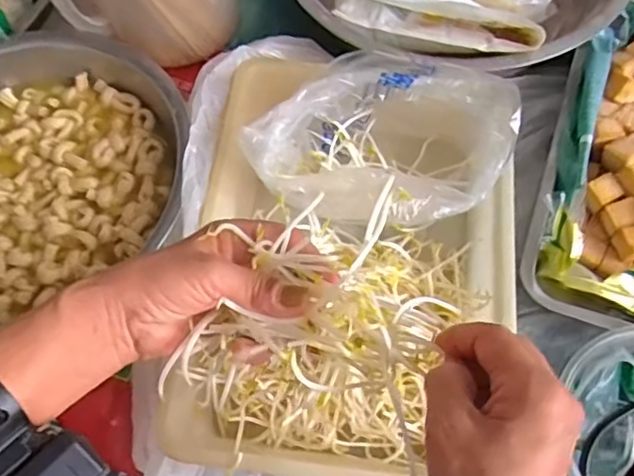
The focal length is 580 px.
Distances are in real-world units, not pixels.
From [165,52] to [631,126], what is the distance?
49.3 cm

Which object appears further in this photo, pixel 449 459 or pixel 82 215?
pixel 82 215

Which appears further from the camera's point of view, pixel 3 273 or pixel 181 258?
pixel 3 273

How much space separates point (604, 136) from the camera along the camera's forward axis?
22.25 inches

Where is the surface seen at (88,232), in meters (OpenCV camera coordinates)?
(-0.217, -0.005, 0.551)

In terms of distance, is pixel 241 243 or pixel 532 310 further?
pixel 532 310

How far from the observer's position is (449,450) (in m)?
0.270

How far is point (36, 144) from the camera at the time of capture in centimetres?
59.4

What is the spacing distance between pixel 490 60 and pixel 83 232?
0.420m

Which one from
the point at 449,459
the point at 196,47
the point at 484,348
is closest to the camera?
the point at 449,459

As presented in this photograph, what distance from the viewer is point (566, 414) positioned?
265mm

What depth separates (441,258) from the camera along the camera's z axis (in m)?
0.543

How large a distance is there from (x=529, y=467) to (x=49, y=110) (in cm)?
55.9

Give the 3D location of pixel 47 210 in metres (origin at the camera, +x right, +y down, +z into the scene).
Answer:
(-0.258, -0.027, 0.558)

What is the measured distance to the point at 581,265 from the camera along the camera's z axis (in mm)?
548

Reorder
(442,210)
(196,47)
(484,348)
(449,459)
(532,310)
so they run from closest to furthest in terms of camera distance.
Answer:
(449,459) → (484,348) → (442,210) → (532,310) → (196,47)

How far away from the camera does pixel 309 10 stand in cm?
58.3

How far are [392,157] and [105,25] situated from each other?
34.2 centimetres

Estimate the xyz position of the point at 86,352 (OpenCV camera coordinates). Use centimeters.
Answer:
(-12.5, 6.2, 31.6)

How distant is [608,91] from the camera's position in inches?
22.92

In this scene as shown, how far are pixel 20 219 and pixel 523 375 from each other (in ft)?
1.575

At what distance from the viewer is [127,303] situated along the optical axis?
321 millimetres

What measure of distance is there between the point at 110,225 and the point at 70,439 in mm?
284
